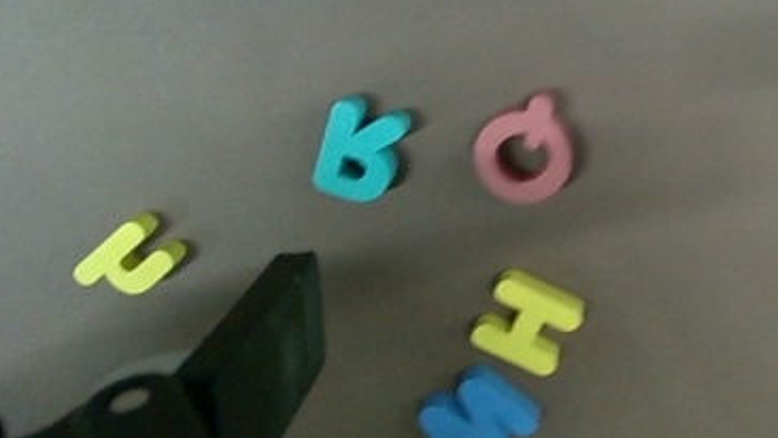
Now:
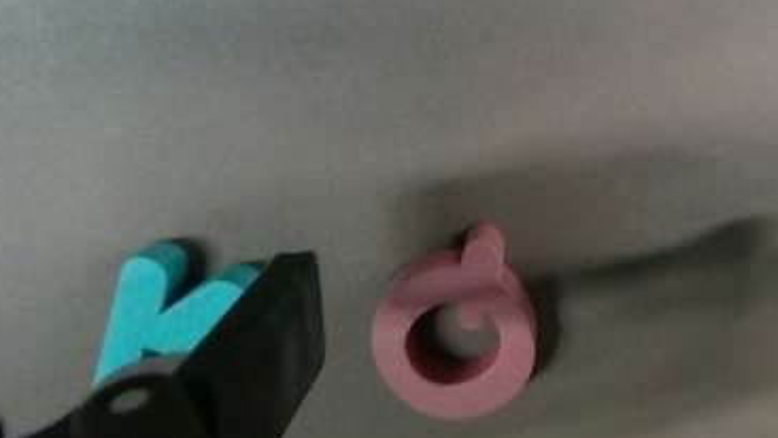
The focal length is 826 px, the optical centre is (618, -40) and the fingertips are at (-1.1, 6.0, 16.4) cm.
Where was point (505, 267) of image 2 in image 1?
[554, 114]
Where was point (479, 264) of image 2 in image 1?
[539, 111]
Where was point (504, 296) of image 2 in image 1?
[554, 130]
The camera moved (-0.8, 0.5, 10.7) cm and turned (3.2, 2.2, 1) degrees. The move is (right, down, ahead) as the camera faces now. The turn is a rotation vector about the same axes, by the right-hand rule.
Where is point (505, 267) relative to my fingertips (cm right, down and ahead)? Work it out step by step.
Match in image 1: (554, 114)
Lens distortion: small
Without the rotation = (554, 114) rotated by (-3.2, -2.2, -1) degrees = (524, 164)
Disparity in y = 164 − 267 = -103 px
Pixels from centre = 164 − (-40) = 204 px
Depth = (focal length × move down − pixels from centre × move ahead) ÷ disparity = (826 × 0.5 − 204 × 10.7) ÷ (-103) = (413 − 2182.8) ÷ (-103) = -1769.8 ÷ (-103) = 17.2 cm
Right of the camera = (x − centre x) × depth ÷ focal length = (505 − 618) × 17.2 ÷ 826 = -2.4 cm
Down from the camera = (y − centre y) × depth ÷ focal length = (267 − (-40)) × 17.2 ÷ 826 = 6.4 cm
From the fingertips = (right, down, depth) − fingertips = (-2.4, 6.4, 17.2) − (-1.1, 6.0, 16.4) = (-1.3, 0.4, 0.8) cm
Between the fingers? maybe
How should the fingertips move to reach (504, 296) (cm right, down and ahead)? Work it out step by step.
Match in image 1: (554, 130)
Lens distortion: small
Without the rotation = (554, 130) rotated by (-3.2, -2.2, -1) degrees = (524, 181)
Disparity in y = 181 − 296 = -115 px
Pixels from centre = 181 − (-40) = 221 px
Depth = (focal length × move down − pixels from centre × move ahead) ÷ disparity = (826 × 0.5 − 221 × 10.7) ÷ (-115) = (413 − 2364.7) ÷ (-115) = -1951.7 ÷ (-115) = 17.0 cm
Right of the camera = (x − centre x) × depth ÷ focal length = (504 − 618) × 17.0 ÷ 826 = -2.3 cm
Down from the camera = (y − centre y) × depth ÷ focal length = (296 − (-40)) × 17.0 ÷ 826 = 6.9 cm
From the fingertips = (right, down, depth) − fingertips = (-2.3, 6.9, 17.0) − (-1.1, 6.0, 16.4) = (-1.2, 0.9, 0.6) cm
Between the fingers? maybe
